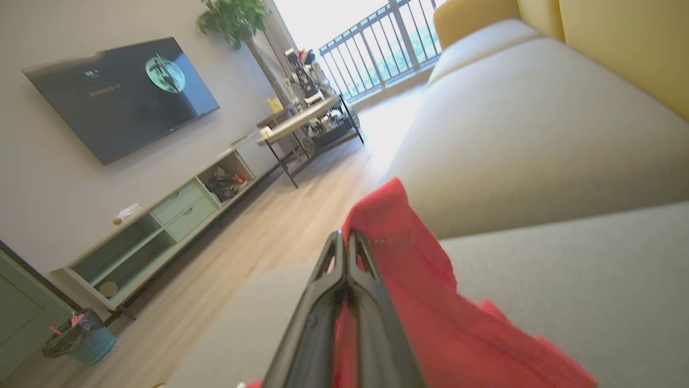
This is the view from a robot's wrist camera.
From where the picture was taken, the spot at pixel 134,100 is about 1.89 m away.
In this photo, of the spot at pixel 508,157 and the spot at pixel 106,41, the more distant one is the spot at pixel 106,41.
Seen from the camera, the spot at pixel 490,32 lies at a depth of 1.59 m.
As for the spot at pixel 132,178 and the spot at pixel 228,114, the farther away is the spot at pixel 228,114.
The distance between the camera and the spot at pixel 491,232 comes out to 0.50 m.
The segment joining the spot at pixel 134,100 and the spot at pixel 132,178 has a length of 0.57 m.
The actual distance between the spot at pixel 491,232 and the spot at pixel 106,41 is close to 2.68 m.
